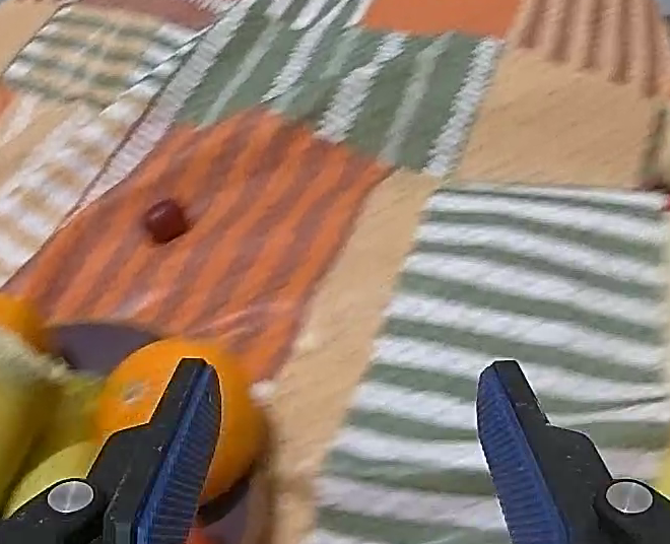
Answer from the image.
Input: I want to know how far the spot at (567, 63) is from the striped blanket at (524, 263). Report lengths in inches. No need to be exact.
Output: Best guess: 8in.
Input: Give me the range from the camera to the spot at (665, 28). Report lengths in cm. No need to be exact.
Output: It's about 45cm away.
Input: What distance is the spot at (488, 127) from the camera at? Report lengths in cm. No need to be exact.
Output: It's roughly 39cm from the lens.
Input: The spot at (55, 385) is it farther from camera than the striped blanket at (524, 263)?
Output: No
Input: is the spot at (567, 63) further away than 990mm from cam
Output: No
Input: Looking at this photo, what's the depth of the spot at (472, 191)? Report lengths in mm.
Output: That's 336mm.
